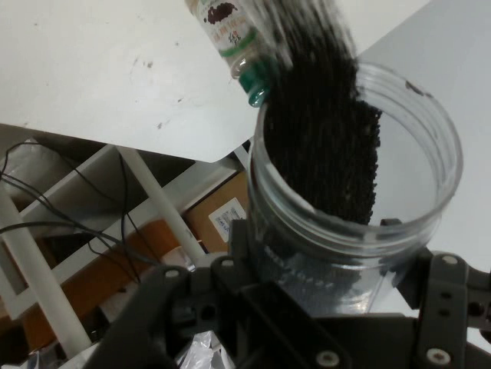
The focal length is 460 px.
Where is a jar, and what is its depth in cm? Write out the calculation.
Position in the image: (224, 21)
Edge pixels: (220, 54), (256, 31)
Size in pixels = sqrt((256 - 220)^2 + (54 - 31)^2) = 43 px
True size: about 3.2 cm
Distance from the camera = focal length * true size / size in pixels = 460 * 3.2 / 43 = 34.2 cm
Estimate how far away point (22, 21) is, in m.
0.292
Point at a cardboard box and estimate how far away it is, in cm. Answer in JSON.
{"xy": [209, 219], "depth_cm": 137.3}
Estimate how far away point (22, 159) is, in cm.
143.9
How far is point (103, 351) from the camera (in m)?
0.101
